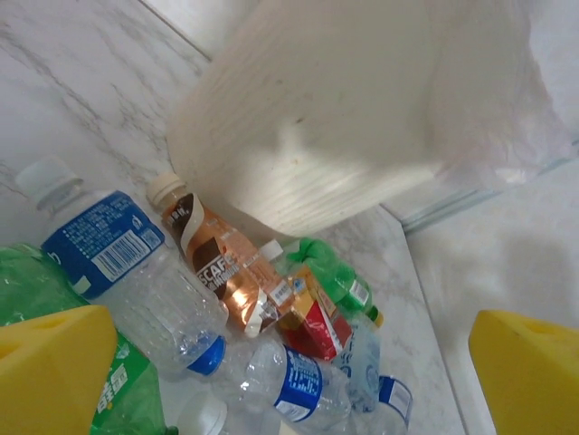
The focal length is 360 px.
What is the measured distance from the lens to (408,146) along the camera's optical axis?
10.92 inches

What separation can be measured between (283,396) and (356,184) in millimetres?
184

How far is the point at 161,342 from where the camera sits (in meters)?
0.227

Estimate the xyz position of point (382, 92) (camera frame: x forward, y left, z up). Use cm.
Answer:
(26.3, -7.0, 9.2)

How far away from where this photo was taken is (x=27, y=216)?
0.241 metres

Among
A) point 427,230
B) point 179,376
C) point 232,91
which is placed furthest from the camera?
point 427,230

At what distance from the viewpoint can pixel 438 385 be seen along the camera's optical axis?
62.9cm

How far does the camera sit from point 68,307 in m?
0.184

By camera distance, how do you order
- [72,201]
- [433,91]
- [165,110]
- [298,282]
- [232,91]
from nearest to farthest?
[72,201] → [433,91] → [232,91] → [298,282] → [165,110]

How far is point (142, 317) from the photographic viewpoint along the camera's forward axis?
0.224 metres

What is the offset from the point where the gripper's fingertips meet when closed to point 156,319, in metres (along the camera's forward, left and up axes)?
(0.130, 0.085, -0.036)

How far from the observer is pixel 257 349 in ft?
0.924

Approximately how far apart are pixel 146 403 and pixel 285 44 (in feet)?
0.861

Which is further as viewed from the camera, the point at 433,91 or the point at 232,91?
the point at 232,91

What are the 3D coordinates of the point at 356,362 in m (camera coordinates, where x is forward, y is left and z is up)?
(0.365, -0.071, -0.151)

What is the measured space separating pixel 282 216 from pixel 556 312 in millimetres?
606

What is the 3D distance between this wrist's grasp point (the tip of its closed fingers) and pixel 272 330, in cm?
27.9

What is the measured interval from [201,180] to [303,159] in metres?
0.111

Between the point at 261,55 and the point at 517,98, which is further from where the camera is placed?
the point at 261,55

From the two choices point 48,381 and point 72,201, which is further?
point 72,201

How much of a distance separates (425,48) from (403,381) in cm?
48.2

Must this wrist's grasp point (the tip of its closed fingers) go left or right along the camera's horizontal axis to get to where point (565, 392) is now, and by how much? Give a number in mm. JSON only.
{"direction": "right", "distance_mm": 51}

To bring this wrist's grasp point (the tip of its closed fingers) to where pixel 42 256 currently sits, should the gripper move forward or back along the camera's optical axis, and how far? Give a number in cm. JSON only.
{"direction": "forward", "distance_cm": 9.4}

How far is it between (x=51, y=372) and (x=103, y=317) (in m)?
0.020

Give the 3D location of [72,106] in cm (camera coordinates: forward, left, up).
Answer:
(31.0, 19.0, 9.7)

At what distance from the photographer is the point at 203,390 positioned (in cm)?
28.1

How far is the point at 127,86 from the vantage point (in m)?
0.374
